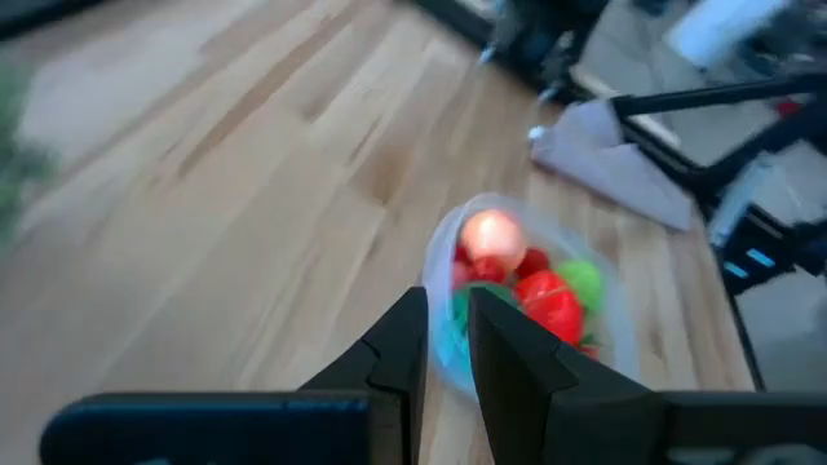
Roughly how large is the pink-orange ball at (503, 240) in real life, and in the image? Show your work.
Physical size ≈ 5.1 cm
Edges: (463, 227), (526, 248)
Size in pixels = √((526 − 463)² + (248 − 227)²) = 66 px
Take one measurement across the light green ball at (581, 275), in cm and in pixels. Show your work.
Physical size ≈ 4.0 cm
Edges: (570, 261), (601, 300)
Size in pixels = √((601 − 570)² + (300 − 261)²) = 50 px
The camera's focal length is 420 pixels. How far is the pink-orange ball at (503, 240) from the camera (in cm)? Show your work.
Depth = focal length × physical size / size in pixels = 420 × 5.1 / 66 = 32.5 cm
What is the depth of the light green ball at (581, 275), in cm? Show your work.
Depth = focal length × physical size / size in pixels = 420 × 4.0 / 50 = 33.6 cm
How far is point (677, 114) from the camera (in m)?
0.675
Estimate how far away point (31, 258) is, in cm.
21.4
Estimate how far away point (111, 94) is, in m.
0.287
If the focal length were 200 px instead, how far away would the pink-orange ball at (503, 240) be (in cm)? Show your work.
Depth = focal length × physical size / size in pixels = 200 × 5.1 / 66 = 15.5 cm
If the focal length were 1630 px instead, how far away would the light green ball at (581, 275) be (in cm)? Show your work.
Depth = focal length × physical size / size in pixels = 1630 × 4.0 / 50 = 130.4 cm
